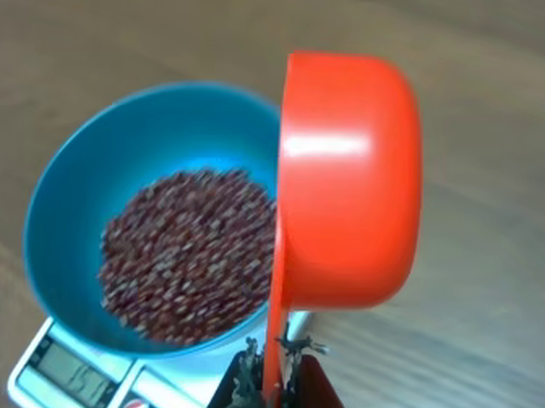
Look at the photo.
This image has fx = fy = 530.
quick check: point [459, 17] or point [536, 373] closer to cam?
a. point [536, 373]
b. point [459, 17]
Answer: a
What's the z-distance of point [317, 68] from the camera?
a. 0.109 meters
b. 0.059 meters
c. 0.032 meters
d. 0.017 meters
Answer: a
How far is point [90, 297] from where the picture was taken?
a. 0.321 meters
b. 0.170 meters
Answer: a
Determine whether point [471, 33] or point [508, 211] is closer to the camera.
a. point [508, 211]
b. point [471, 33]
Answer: a
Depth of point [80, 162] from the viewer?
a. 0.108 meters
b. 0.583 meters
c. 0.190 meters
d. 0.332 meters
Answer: d
